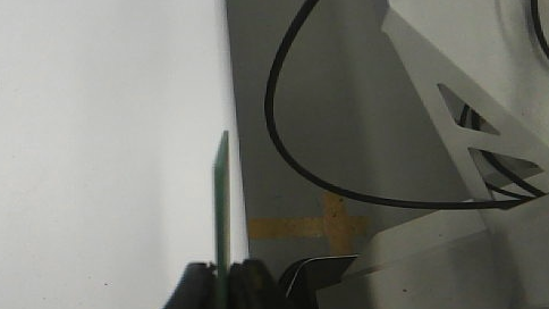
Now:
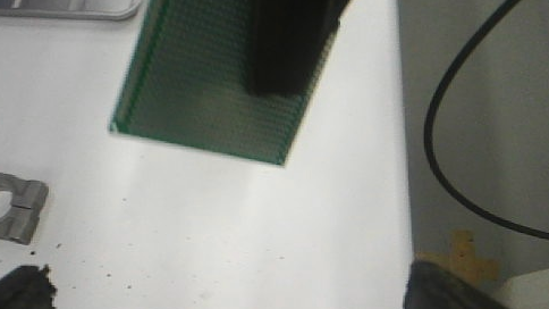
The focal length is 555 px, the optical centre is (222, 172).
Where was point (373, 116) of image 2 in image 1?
[206, 109]
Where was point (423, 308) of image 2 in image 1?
on the gripper
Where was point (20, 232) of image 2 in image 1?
out of view
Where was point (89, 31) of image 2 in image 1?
out of view
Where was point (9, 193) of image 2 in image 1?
out of view
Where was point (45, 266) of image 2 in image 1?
out of view
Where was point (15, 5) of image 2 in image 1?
out of view
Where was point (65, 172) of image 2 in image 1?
out of view
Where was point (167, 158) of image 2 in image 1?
out of view
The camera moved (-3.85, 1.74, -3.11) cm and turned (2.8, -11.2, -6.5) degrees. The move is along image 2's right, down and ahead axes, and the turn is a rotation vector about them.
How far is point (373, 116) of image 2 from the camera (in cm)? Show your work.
Match in image 1: (206, 109)
Lens distortion: small
With the camera's turn undone = (206, 109) rotated by (-2.8, 11.2, 6.5) degrees = (321, 140)
Shift in x = 321 - 373 = -52 px
Pixels from centre = 321 - 222 = 99 px
Depth = (focal length * move right - pixels from centre * move ahead) / shift = (555 * (-3.85) - 99 * (-3.11)) / (-52) = (-2136.75 - (-307.89)) / (-52) = -1828.86 / (-52) = 35.2 cm
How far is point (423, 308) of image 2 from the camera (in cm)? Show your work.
Match in image 1: it moves with the camera, so can't triangulate
Estimated depth ~ 9.7 cm
